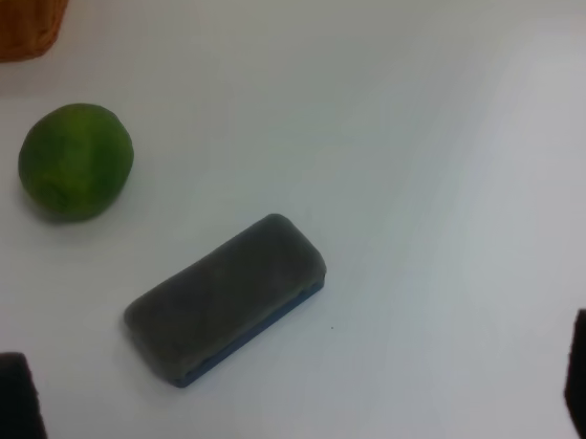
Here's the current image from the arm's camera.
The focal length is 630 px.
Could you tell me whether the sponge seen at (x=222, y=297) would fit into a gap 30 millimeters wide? Nope
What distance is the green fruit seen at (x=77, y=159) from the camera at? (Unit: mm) 304 millimeters
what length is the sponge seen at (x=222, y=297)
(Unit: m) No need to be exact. 0.09 meters
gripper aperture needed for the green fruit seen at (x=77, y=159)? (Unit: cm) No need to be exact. 6 centimeters
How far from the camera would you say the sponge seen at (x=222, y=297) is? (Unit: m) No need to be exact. 0.29 meters
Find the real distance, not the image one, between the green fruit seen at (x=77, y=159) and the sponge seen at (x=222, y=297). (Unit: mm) 96 millimeters
